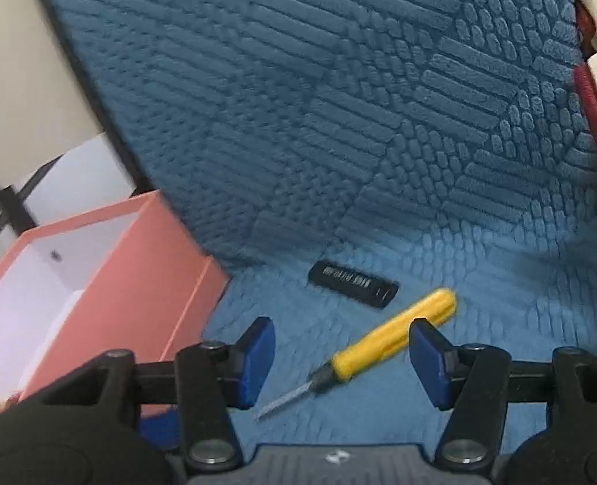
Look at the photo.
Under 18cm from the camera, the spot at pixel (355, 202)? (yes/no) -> No.
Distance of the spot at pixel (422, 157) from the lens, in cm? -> That's 31.7cm.
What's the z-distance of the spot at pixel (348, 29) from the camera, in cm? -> The depth is 26.4cm.
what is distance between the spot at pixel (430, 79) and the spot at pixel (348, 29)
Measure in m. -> 0.067m or so.
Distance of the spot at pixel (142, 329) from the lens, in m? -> Depth: 0.335m.
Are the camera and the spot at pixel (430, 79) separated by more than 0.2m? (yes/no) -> Yes.
